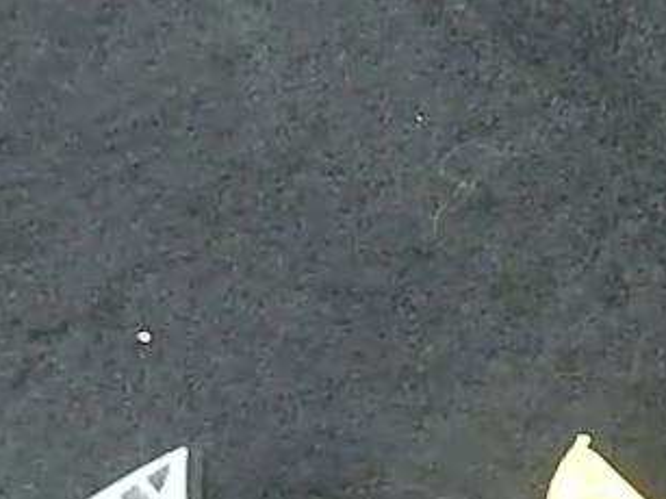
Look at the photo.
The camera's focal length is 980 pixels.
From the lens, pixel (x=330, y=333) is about 17 cm away.
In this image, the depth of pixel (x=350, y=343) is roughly 17 cm.
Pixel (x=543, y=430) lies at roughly 17 cm from the camera.
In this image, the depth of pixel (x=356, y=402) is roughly 17 cm.
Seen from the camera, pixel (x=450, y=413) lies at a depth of 17 cm.
